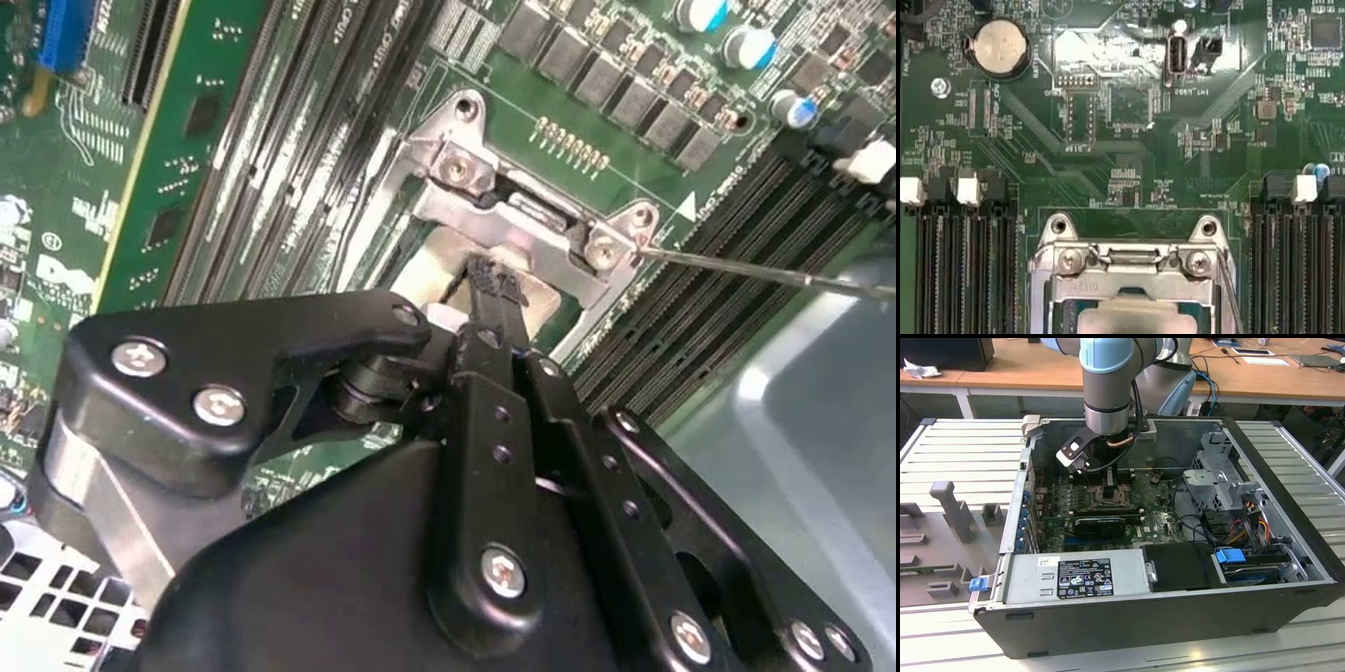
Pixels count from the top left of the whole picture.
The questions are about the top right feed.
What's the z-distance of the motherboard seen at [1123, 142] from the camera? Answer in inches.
about 6.7 in
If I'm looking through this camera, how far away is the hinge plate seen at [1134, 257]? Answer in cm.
about 16.1 cm
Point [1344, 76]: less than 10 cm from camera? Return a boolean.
false
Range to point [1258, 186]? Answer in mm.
about 169 mm
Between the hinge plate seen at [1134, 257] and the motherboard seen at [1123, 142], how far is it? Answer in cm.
about 4.3 cm
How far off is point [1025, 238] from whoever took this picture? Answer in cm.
about 16.7 cm
